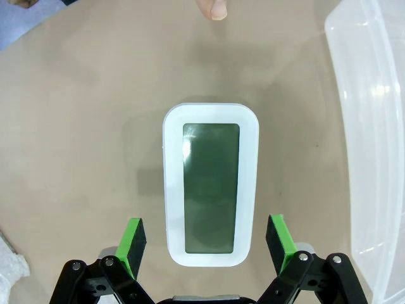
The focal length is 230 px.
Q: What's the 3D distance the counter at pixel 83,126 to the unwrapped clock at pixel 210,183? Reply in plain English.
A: Estimated: 138 mm.
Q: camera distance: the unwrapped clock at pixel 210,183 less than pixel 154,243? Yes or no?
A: yes
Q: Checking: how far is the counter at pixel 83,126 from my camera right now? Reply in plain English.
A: Its depth is about 206 mm.
